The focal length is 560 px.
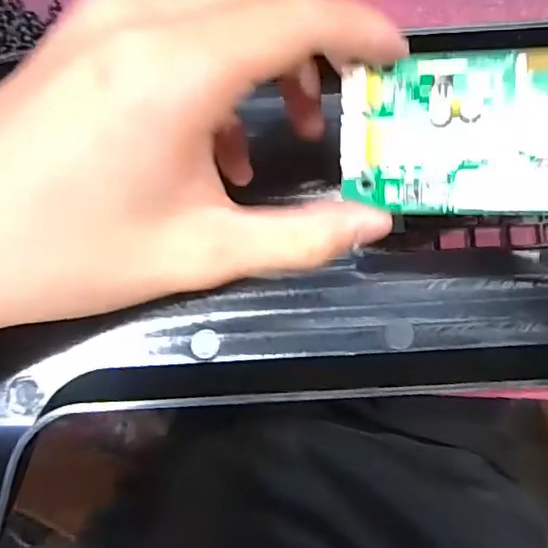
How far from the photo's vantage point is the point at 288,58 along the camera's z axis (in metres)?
0.133

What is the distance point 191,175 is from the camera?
13.7cm

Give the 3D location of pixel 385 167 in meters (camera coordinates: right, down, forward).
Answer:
(0.035, -0.033, 0.165)

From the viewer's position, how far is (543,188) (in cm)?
15.5

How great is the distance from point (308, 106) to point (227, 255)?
64 millimetres

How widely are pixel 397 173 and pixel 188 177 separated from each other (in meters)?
0.065

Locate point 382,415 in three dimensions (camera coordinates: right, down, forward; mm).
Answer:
(87, 105, 445)

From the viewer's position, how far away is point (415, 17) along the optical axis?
0.242m

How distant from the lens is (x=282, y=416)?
447 mm

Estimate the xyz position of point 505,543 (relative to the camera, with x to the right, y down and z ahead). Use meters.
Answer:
(0.157, 0.175, 0.388)

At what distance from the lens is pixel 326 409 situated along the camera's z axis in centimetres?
44.8

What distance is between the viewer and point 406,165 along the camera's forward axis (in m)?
0.164

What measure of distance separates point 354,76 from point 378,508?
325mm

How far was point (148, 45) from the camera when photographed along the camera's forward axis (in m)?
0.117

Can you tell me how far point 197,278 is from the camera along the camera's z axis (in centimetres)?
15.2
